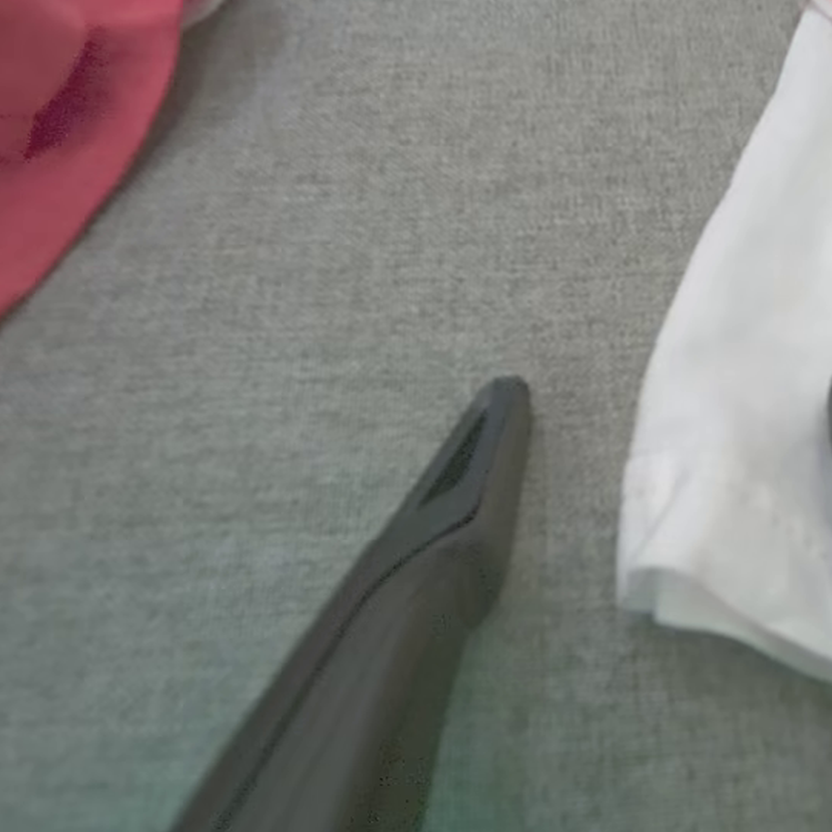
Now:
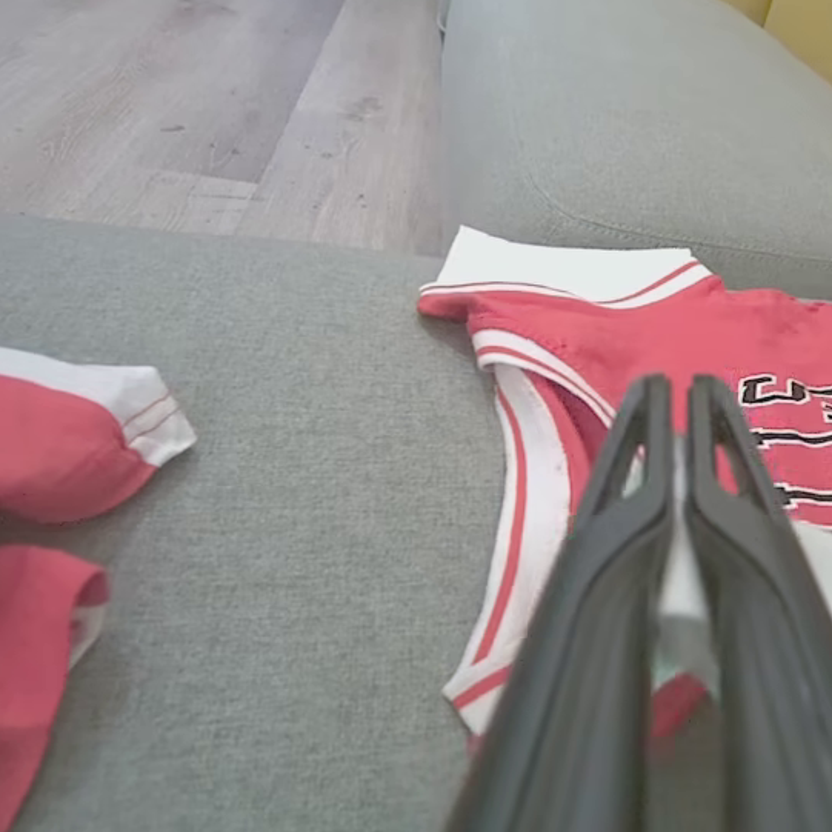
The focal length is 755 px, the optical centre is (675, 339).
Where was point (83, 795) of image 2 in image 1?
[239, 124]
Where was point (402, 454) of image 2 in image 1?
out of view
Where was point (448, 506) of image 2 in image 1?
out of view
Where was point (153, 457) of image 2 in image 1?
out of view
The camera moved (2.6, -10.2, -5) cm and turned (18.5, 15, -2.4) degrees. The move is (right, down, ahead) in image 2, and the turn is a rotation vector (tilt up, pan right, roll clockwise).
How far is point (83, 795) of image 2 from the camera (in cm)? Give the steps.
Match in image 1: (239, 124)
Lens distortion: too large to triangulate
Estimated depth: about 15.9 cm
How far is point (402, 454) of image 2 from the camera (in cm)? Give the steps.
Match in image 1: out of view, so can't triangulate
Estimated depth: about 26.4 cm
